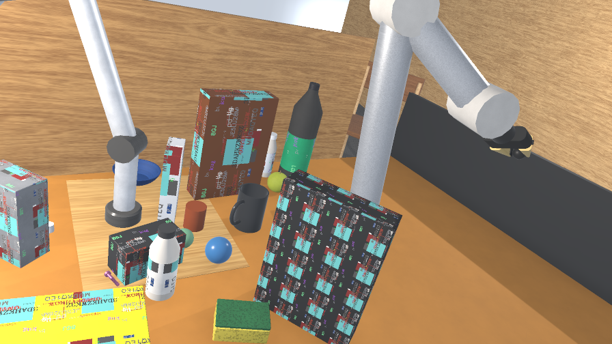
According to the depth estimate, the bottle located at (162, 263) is 29 inches from the camera.
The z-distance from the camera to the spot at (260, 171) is 46 inches.
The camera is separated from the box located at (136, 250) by 30 inches.
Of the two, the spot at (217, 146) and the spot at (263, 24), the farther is the spot at (263, 24).
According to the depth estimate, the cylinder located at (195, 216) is 37 inches from the camera.
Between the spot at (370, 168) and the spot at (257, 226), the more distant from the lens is the spot at (257, 226).
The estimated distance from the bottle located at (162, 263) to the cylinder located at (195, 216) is 9 inches.
